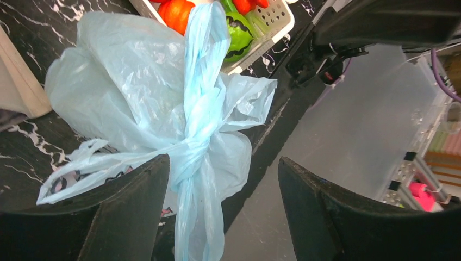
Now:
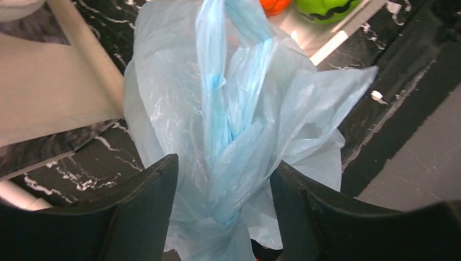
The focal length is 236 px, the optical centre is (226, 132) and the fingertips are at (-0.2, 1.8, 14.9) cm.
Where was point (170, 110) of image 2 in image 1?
[141, 82]
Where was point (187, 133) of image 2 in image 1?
[154, 100]
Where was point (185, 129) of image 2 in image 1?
[152, 97]
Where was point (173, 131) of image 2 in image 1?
[143, 97]
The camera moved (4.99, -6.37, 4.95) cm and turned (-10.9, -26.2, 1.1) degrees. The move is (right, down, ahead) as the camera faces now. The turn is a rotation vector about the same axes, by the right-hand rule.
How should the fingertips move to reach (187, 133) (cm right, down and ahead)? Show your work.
In image 1: (154, 100)
Lens distortion: small
Corrected for the turn = (154, 100) rotated by (10.9, 26.2, -1.1) degrees = (263, 54)
Disparity in y = 54 − 133 = -79 px
Pixels from centre = 54 − 132 = -78 px
Depth = (focal length × move down − pixels from centre × move ahead) ÷ disparity = (236 × (-6.37) − (-78) × 4.95) ÷ (-79) = (-1503.32 − (-386.1)) ÷ (-79) = -1117.22 ÷ (-79) = 14.1 cm
Right of the camera = (x − centre x) × depth ÷ focal length = (187 − 226) × 14.1 ÷ 236 = -2.3 cm
Down from the camera = (y − centre y) × depth ÷ focal length = (133 − 132) × 14.1 ÷ 236 = 0.1 cm
From the fingertips = (right, down, depth) − fingertips = (-2.3, 0.1, 14.1) − (-0.2, 1.8, 14.9) = (-2.1, -1.7, -0.8) cm
If I closed now, would that point be between the fingertips? maybe
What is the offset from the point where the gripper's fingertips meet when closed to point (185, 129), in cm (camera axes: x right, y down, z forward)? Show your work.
In image 1: (152, 97)
Lens distortion: small
Corrected for the turn = (152, 97) rotated by (10.9, 26.2, -1.1) degrees = (261, 51)
Disparity in y = 51 − 129 = -78 px
Pixels from centre = 51 − 132 = -81 px
Depth = (focal length × move down − pixels from centre × move ahead) ÷ disparity = (236 × (-6.37) − (-81) × 4.95) ÷ (-78) = (-1503.32 − (-400.95)) ÷ (-78) = -1102.37 ÷ (-78) = 14.1 cm
Right of the camera = (x − centre x) × depth ÷ focal length = (185 − 226) × 14.1 ÷ 236 = -2.4 cm
Down from the camera = (y − centre y) × depth ÷ focal length = (129 − 132) × 14.1 ÷ 236 = -0.2 cm
From the fingertips = (right, down, depth) − fingertips = (-2.4, -0.2, 14.1) − (-0.2, 1.8, 14.9) = (-2.2, -2.0, -0.8) cm
If I closed now, would that point be between the fingertips? no
